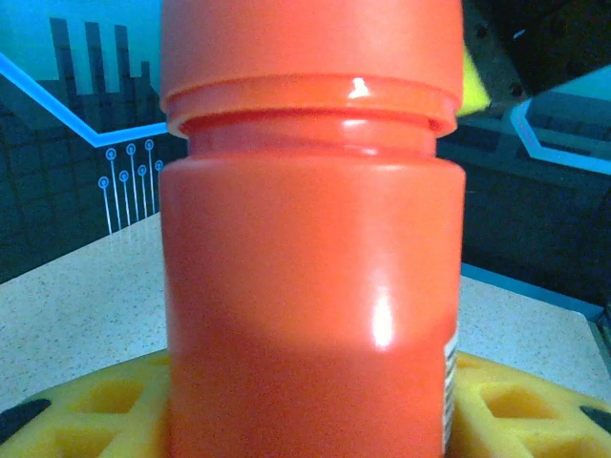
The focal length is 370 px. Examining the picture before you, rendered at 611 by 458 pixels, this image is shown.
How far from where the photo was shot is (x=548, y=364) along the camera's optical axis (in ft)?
1.477

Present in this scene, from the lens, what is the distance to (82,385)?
6.4 centimetres

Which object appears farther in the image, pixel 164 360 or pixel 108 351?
pixel 108 351

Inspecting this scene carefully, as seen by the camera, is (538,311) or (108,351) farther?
(538,311)

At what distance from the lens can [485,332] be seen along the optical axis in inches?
19.18

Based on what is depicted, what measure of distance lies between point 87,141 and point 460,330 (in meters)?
0.558

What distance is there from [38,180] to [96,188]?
84mm

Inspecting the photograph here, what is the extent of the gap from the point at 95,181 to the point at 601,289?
2.607ft

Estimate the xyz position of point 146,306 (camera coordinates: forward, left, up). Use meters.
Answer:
(0.447, 0.192, -0.095)

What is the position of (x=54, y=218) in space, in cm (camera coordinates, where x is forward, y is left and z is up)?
(48.7, 33.1, 1.3)

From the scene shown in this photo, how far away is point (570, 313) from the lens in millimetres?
554

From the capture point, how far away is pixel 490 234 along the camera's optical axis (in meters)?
0.629

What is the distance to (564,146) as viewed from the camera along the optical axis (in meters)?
0.540

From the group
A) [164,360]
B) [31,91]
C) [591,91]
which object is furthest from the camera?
[591,91]

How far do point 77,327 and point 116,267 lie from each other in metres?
0.119

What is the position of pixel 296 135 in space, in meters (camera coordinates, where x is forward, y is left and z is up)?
(0.046, 0.001, 0.011)

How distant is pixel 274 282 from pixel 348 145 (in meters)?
0.019

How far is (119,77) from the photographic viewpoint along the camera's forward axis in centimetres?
51.5

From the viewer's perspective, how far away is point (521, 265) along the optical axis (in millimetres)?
627

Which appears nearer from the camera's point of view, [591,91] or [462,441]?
[462,441]

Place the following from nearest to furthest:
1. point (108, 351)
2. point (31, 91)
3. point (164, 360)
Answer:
point (164, 360) → point (108, 351) → point (31, 91)

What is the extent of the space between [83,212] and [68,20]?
0.797 feet

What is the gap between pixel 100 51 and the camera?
0.478 metres
